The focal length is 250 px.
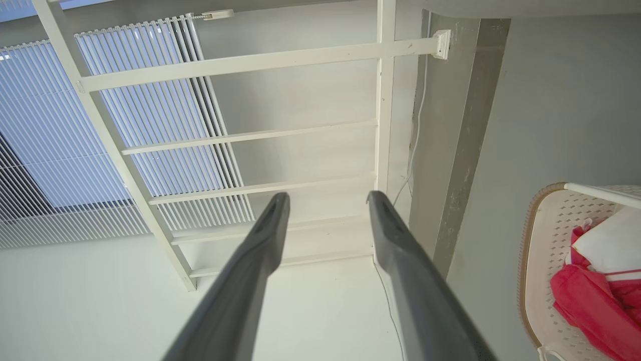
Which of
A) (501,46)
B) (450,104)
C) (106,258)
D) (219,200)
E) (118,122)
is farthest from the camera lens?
(106,258)

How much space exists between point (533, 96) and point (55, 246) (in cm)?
194.7

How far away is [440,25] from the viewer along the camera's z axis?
0.666 meters

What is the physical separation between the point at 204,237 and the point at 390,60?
918 millimetres

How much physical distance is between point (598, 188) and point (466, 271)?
0.644m

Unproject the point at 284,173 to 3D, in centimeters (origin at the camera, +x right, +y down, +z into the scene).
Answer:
(-16.9, -2.6, 110.4)

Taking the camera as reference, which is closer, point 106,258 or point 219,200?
point 219,200

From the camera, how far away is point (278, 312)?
3.334 ft

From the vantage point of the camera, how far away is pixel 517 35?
0.502 m

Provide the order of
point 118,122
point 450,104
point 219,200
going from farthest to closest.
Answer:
1. point 219,200
2. point 118,122
3. point 450,104

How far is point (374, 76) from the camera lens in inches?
36.33

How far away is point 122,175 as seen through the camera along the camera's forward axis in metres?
0.780

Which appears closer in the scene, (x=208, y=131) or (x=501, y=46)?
(x=501, y=46)

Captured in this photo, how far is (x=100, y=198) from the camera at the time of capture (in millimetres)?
1081

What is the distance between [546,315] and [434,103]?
59.6 centimetres

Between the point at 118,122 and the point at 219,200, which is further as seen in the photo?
the point at 219,200

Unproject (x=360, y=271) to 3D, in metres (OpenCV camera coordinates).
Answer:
(0.171, 0.401, 1.066)

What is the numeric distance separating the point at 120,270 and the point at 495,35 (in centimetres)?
162.3

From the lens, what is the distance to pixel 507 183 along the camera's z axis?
1.929 feet

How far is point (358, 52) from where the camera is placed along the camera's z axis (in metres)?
0.653

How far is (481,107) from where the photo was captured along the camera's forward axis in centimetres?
60.6

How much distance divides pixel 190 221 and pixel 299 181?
53.6cm

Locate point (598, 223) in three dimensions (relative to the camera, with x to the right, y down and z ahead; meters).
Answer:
(0.404, 0.065, 0.340)
